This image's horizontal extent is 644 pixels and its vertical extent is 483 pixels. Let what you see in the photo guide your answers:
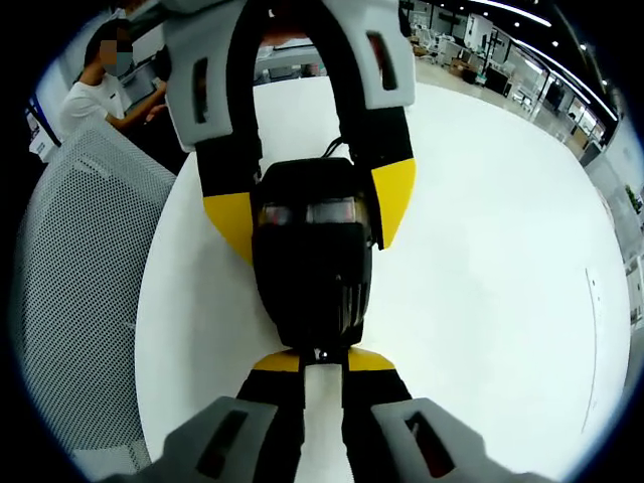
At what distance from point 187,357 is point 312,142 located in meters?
0.23

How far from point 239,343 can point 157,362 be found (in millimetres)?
86

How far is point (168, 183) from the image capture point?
20.6 cm

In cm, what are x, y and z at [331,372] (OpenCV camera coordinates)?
(0.5, 7.7, 11.7)

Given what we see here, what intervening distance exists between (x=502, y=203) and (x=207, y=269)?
0.30 m

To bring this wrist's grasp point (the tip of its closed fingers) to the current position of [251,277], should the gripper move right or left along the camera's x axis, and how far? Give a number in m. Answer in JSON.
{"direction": "left", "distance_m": 0.057}

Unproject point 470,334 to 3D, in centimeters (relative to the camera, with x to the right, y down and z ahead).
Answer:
(10.7, 6.2, 11.9)

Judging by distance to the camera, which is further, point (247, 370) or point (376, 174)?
point (247, 370)

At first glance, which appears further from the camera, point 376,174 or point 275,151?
point 275,151

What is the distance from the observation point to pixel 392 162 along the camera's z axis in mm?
76

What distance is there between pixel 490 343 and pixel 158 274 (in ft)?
0.94

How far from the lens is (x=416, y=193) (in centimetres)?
17.4

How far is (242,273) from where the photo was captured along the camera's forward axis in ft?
0.49

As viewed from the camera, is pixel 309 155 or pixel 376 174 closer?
pixel 376 174

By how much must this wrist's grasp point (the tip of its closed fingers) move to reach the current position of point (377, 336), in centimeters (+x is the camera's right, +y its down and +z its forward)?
(3.0, -0.6, 0.0)

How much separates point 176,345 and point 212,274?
2.65 inches

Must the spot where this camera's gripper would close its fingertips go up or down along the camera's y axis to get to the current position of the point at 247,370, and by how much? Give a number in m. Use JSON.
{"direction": "down", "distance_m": 0.019}

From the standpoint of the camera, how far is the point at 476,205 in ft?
0.55

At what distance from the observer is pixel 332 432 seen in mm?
98

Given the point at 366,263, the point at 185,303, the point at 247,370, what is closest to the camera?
the point at 366,263

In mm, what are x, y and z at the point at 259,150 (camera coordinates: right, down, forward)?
(-28, -43, 83)

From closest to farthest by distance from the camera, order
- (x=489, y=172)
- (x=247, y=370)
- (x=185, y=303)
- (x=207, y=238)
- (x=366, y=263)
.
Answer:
(x=366, y=263) → (x=247, y=370) → (x=185, y=303) → (x=207, y=238) → (x=489, y=172)

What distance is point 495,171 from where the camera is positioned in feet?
0.63

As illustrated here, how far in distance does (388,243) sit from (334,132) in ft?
0.57

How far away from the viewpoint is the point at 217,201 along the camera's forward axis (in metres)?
0.08

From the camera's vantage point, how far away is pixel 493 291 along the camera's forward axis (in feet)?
0.43

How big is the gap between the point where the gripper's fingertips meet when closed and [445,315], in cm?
8.3
